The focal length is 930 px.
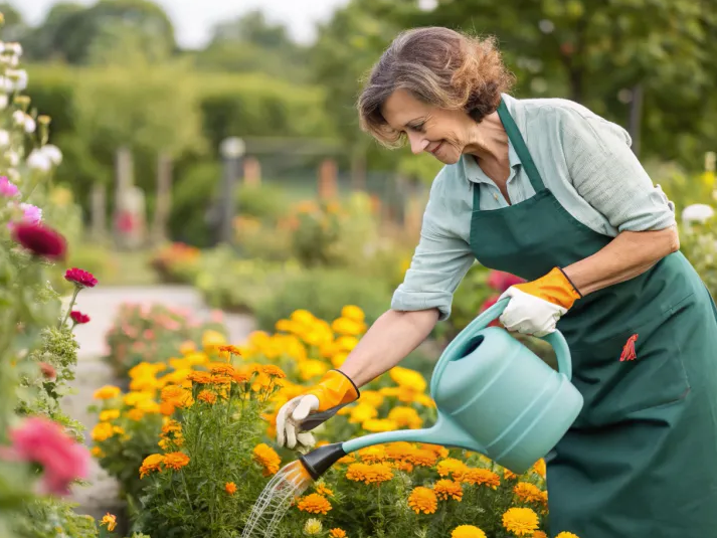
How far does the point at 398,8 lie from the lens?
4.52 meters

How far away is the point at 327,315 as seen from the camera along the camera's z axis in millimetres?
5825

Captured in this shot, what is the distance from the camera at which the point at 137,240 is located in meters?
14.8

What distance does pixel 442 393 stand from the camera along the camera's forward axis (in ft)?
5.67

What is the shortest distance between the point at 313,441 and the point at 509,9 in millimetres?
3090

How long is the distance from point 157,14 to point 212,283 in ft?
114

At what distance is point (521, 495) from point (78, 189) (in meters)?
14.6

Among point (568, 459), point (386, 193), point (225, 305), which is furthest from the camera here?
point (386, 193)

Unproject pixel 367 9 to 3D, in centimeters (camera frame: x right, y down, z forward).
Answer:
(5, -135, 486)

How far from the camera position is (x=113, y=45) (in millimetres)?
21523

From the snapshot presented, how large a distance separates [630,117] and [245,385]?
3787 mm

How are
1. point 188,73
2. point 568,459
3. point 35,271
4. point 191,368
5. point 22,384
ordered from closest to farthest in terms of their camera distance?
point 35,271 → point 22,384 → point 568,459 → point 191,368 → point 188,73

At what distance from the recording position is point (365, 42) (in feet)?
15.5

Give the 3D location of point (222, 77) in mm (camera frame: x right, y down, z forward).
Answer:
(-2848, -4010, 19630)

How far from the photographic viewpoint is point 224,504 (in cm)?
195

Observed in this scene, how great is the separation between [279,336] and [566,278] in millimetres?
1610

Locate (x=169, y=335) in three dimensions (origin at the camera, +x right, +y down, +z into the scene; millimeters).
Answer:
(-949, 333, 4701)

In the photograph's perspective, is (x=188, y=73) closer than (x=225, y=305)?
No

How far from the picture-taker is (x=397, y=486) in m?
1.96

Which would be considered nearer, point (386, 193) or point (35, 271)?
point (35, 271)

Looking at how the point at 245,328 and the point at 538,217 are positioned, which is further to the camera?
the point at 245,328

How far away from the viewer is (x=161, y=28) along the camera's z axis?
39.7 metres

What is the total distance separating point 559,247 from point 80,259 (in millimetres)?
8654
